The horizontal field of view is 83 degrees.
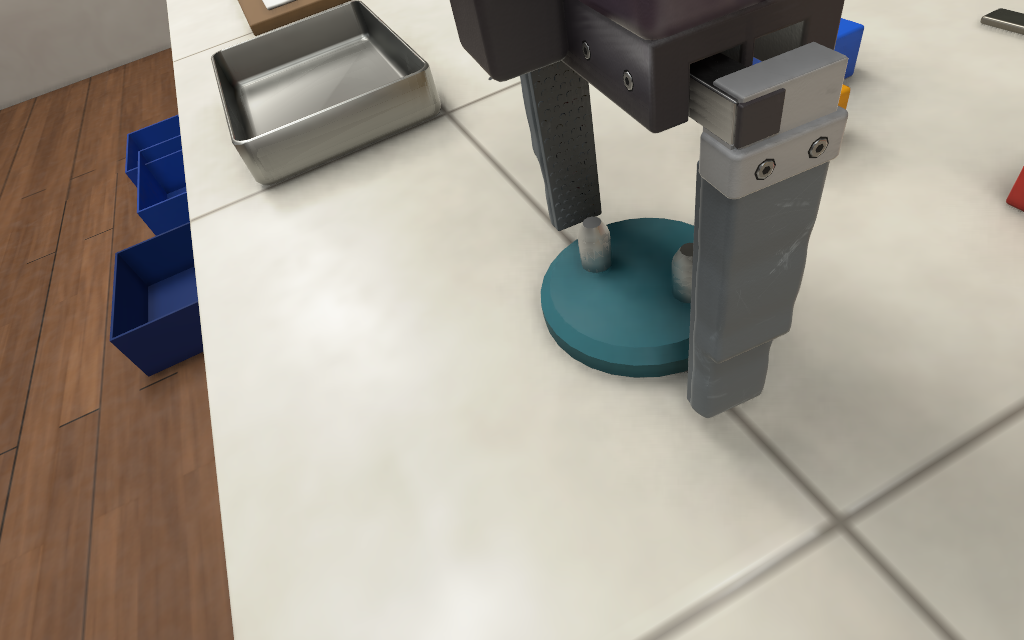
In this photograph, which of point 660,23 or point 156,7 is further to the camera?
point 156,7

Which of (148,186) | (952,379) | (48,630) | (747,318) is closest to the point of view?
(747,318)

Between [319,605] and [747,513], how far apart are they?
0.146m

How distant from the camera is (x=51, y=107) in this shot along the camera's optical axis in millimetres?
3386

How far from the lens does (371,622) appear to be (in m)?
0.188

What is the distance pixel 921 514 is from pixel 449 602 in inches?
5.91

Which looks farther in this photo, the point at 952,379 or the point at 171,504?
the point at 171,504

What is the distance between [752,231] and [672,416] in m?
0.100

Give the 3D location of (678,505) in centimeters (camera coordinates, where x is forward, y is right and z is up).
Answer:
(19.4, 5.6, -6.2)

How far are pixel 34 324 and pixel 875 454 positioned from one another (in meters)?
2.440

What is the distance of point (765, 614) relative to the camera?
0.551 ft

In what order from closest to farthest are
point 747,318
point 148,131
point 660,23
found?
point 660,23
point 747,318
point 148,131

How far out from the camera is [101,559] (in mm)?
1272

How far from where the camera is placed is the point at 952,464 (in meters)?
0.186

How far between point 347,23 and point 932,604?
576 millimetres

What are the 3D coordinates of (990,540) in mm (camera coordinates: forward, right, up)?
(169, 140, -65)

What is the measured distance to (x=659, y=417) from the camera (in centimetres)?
21.8

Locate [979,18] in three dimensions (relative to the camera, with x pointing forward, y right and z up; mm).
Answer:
(362, 293, 189)

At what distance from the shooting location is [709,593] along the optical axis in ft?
0.573

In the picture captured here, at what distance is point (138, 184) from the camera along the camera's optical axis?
6.760ft

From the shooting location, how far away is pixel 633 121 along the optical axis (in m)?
0.360

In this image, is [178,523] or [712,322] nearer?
[712,322]

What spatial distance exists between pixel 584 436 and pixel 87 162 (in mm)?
3344
